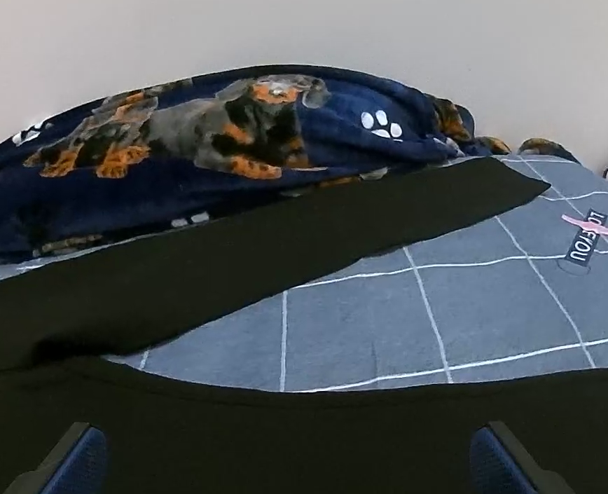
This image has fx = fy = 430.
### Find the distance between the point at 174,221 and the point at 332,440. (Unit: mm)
371 mm

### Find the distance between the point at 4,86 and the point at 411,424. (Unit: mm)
792 mm

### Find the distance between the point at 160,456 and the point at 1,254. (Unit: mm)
474 mm

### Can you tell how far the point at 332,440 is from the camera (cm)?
26.0 cm

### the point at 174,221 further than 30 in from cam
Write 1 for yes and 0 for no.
0

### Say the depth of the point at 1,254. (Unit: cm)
53.4 cm

